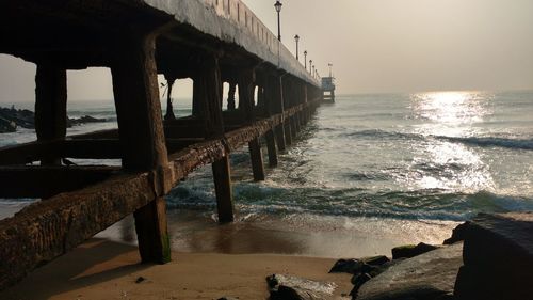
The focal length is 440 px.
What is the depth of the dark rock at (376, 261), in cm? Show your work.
Edge pixels: (364, 262), (390, 258)
Actual span ~ 31.1 cm
Span in the image = sqrt((390 - 364)**2 + (262 - 258)**2) = 26 px
Distance = focal length * actual span / span in the image = 440 * 31.1 / 26 = 526.3 cm
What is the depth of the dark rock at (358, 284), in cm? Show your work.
Edge pixels: (369, 273), (350, 296)
Actual span ~ 29.8 cm
Span in the image = sqrt((369 - 350)**2 + (296 - 273)**2) = 30 px
Distance = focal length * actual span / span in the image = 440 * 29.8 / 30 = 437.1 cm
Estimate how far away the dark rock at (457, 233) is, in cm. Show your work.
Edge pixels: (467, 221), (449, 244)
Actual span ~ 36.0 cm
Span in the image = sqrt((467 - 449)**2 + (244 - 221)**2) = 29 px
Distance = focal length * actual span / span in the image = 440 * 36.0 / 29 = 546.2 cm
